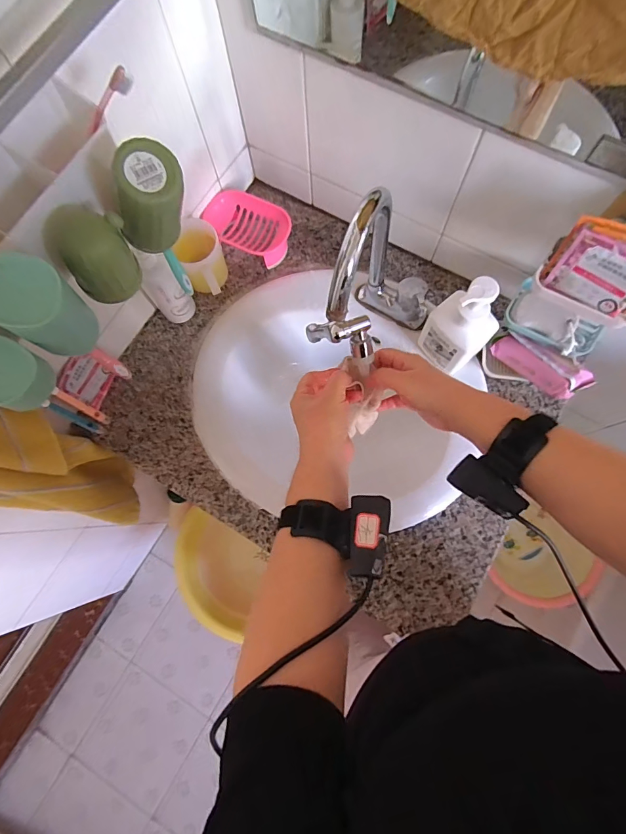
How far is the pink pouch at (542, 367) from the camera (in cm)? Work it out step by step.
Edges: (498, 338), (579, 390)
Physical span ~ 14.8 cm
Apparent span = sqrt((579 - 498)**2 + (390 - 338)**2) = 96 px
Focal length ~ 400 px
Depth = focal length * physical span / apparent span = 400 * 14.8 / 96 = 61.7 cm
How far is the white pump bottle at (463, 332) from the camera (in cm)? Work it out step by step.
Edges: (425, 358), (498, 284)
Physical span ~ 15.4 cm
Apparent span = sqrt((498 - 425)**2 + (358 - 284)**2) = 104 px
Depth = focal length * physical span / apparent span = 400 * 15.4 / 104 = 59.2 cm
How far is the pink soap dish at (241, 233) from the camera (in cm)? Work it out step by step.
Edges: (208, 203), (287, 249)
Physical span ~ 16.6 cm
Apparent span = sqrt((287 - 208)**2 + (249 - 203)**2) = 91 px
Depth = focal length * physical span / apparent span = 400 * 16.6 / 91 = 73.0 cm
